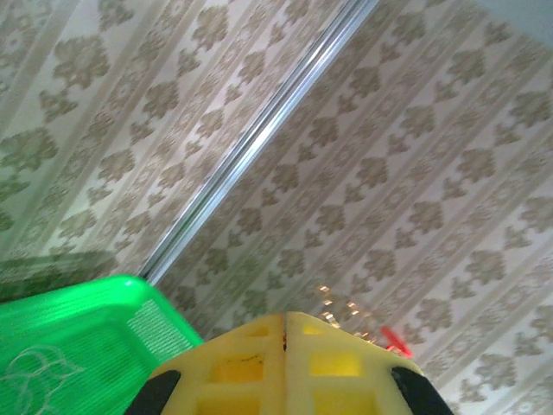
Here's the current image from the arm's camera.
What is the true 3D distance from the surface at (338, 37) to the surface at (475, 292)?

23.2 in.

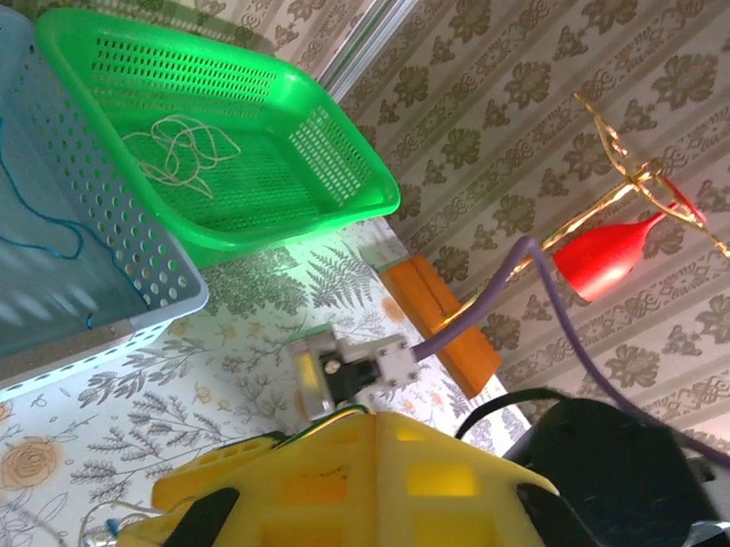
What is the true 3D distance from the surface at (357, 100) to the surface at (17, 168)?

22.7 in.

